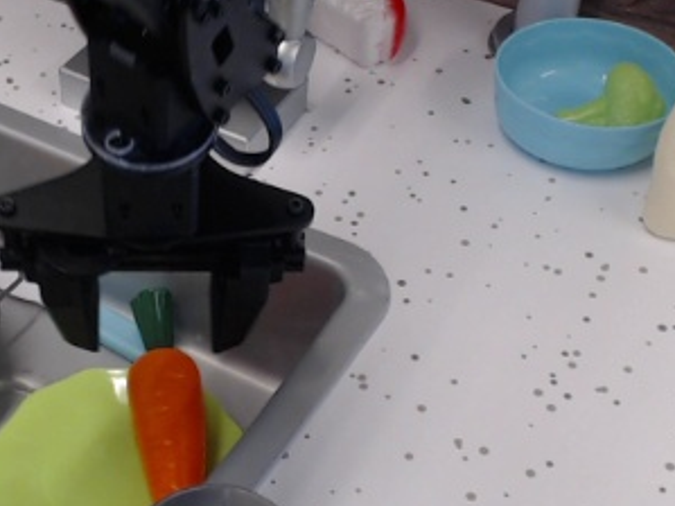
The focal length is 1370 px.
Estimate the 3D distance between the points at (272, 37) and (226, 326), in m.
0.12
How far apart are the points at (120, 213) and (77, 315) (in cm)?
5.5
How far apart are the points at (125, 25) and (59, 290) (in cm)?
10.8
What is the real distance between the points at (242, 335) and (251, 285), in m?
0.03
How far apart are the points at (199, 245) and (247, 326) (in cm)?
3.7
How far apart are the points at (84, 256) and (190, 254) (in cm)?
3.5
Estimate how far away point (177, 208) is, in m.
0.42
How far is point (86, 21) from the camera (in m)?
0.38
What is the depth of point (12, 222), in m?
0.43
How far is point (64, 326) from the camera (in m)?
0.47
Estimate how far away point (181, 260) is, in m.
0.45
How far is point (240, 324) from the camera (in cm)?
46.7
